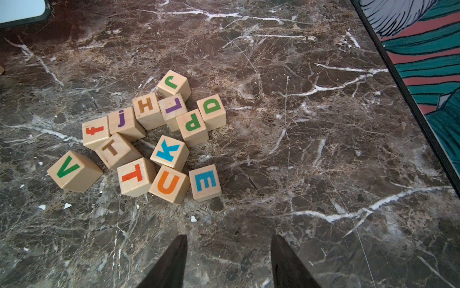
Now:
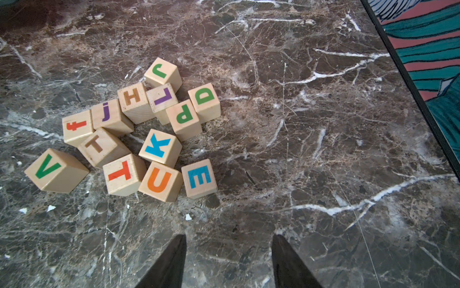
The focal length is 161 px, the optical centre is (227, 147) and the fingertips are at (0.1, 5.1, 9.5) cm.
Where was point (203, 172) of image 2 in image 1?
[208, 176]
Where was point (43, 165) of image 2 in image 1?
[63, 165]
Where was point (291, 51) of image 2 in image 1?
[294, 65]
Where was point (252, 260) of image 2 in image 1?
[253, 262]
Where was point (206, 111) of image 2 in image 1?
[213, 120]
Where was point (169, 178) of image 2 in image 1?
[177, 181]
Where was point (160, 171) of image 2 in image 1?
[169, 175]
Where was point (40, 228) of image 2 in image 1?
[57, 224]
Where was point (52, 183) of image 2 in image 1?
[71, 182]
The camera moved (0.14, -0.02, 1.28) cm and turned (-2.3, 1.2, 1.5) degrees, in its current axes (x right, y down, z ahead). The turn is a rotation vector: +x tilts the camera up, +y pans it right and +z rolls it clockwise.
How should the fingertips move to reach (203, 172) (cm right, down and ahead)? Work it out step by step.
In image 1: (208, 176)
Lens distortion: small
Corrected for the turn = (208, 176) rotated by (2.3, -1.2, -1.5) degrees = (205, 170)
Disparity in x = 205 - 203 = 2 px, too small to triangulate
Estimated depth ~ 16.0 cm
Right of the camera ~ -2.4 cm
Down from the camera ~ 2.2 cm
Offset = (right, down, depth) - fingertips = (-2.4, 2.2, 16.0) - (0.1, 5.1, 9.5) = (-2.5, -2.9, 6.5) cm
If I closed now, would that point be between the fingertips? no
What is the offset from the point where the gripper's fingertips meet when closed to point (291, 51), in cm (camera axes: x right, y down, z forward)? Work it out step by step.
In image 1: (294, 65)
Lens distortion: small
Corrected for the turn = (294, 65) rotated by (2.3, -1.2, -1.5) degrees = (289, 56)
Disparity in y = 56 - 51 = 5 px, too small to triangulate
Estimated depth ~ 25.0 cm
Right of the camera ~ 9.9 cm
Down from the camera ~ -13.9 cm
Offset = (right, down, depth) - fingertips = (9.9, -13.9, 25.0) - (0.1, 5.1, 9.5) = (9.8, -19.0, 15.5) cm
If I closed now, would that point be between the fingertips? no
